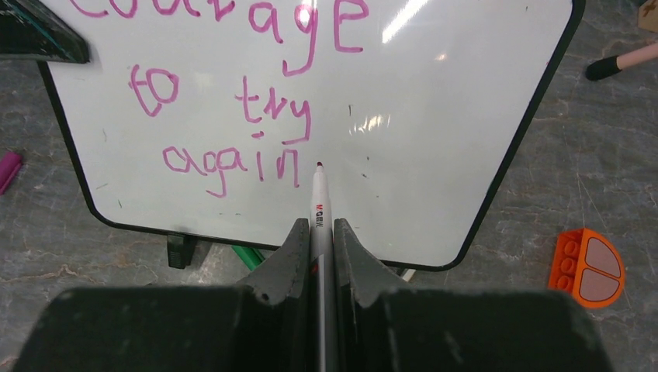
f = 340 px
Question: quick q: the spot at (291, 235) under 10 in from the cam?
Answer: yes

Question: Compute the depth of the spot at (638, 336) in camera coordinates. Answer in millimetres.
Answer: 284 mm

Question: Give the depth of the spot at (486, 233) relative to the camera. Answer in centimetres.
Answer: 30.4 cm

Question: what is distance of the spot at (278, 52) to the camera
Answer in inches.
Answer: 7.4 in

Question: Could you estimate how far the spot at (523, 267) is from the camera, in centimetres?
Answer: 29.6 cm

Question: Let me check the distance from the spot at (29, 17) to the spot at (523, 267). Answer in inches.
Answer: 15.3 in

